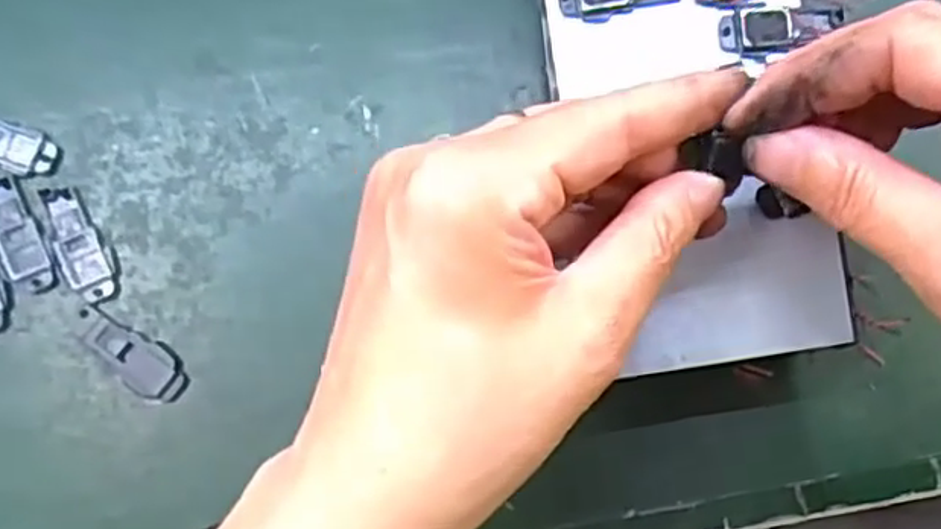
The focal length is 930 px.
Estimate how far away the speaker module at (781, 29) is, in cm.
29.3
